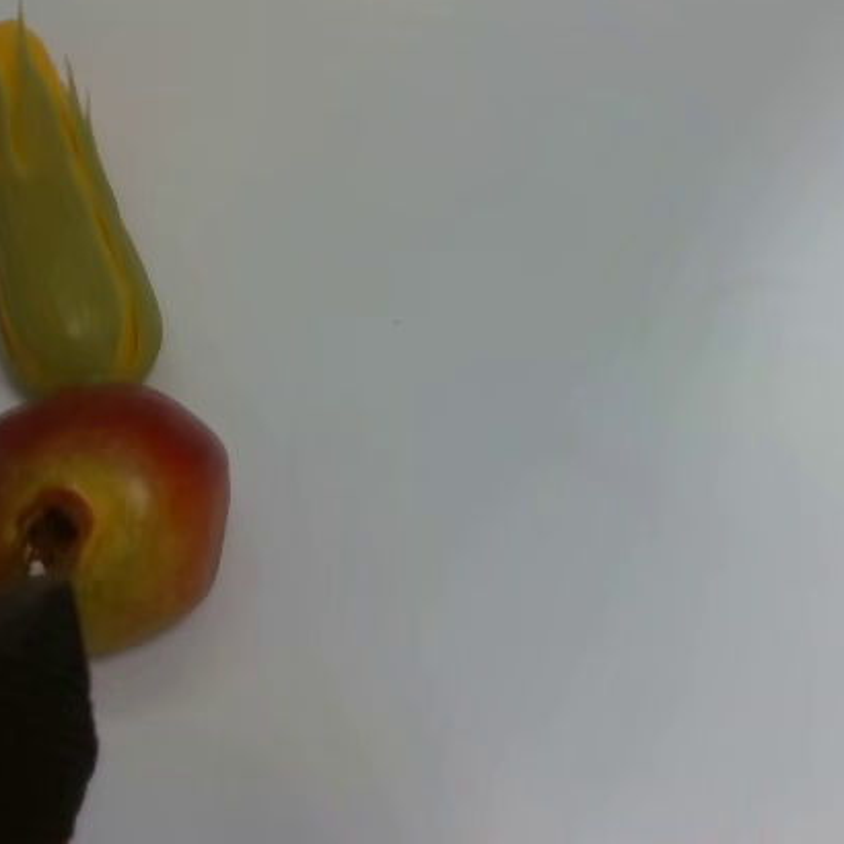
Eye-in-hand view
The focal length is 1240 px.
- Does the pomegranate seen at [103, 505] lie closer than 0.5 m to the tips of the claw?
= yes
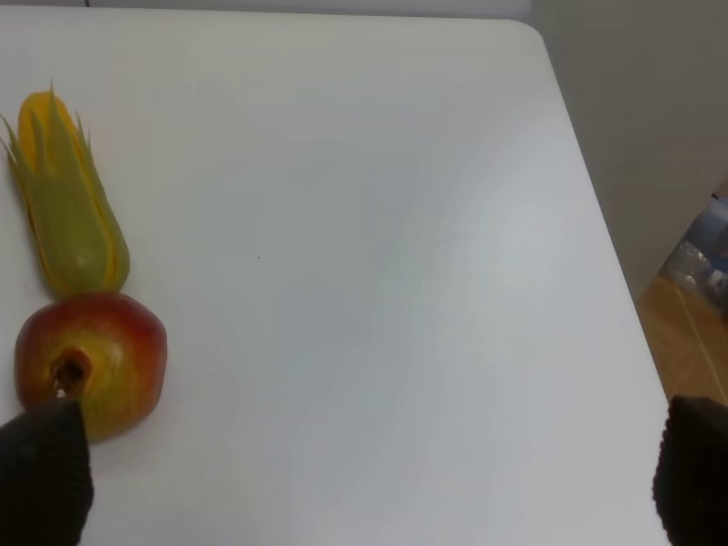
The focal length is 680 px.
- Does the pomegranate seen at [108, 364] lie closer than 0.33 m to the tips of the claw?
= yes
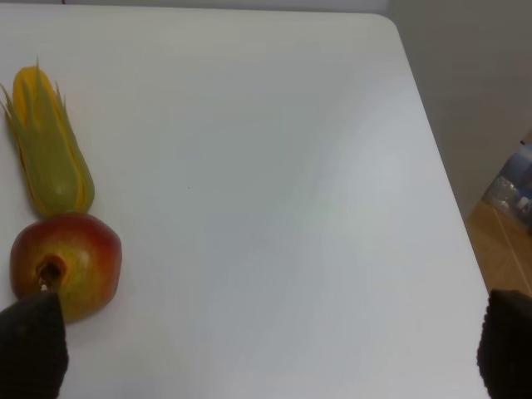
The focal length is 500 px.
- Does the pomegranate seen at [71, 262] lie closer than 0.4 m to the tips of the claw?
= yes
